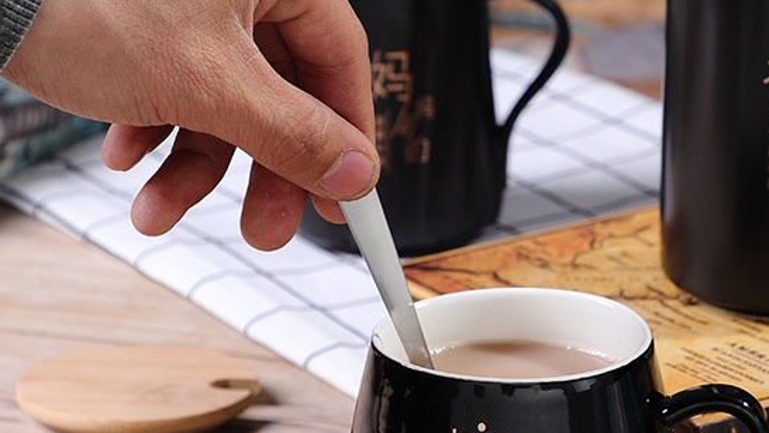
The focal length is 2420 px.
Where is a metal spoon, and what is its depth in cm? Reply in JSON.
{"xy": [388, 272], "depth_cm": 66.8}
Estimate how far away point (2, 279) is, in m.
0.911
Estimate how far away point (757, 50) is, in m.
0.741
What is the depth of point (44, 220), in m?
0.980
